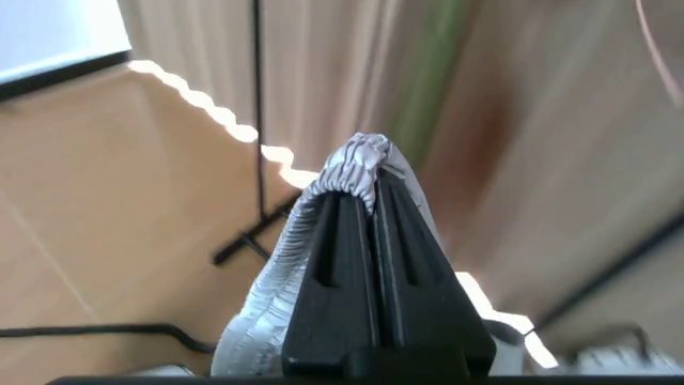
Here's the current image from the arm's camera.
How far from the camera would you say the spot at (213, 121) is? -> 1.335 meters
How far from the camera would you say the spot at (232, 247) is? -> 1.046 meters
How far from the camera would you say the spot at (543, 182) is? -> 0.742 meters
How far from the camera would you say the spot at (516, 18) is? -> 0.577 meters
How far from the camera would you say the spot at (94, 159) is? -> 1.192 meters
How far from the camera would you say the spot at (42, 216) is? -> 1.051 meters
